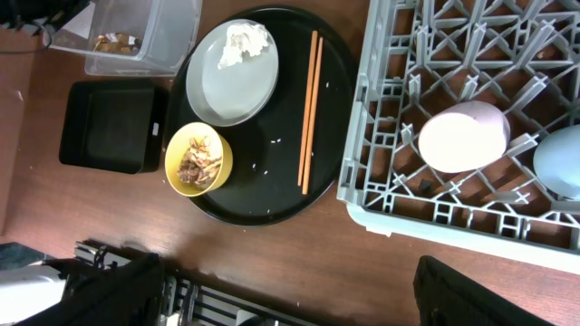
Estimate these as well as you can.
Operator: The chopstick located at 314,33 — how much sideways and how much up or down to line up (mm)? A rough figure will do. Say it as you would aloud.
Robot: Right: forty millimetres and up: sixty-five millimetres
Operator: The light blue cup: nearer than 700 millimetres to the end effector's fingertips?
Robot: Yes
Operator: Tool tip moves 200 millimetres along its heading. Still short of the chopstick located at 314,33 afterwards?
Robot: Yes
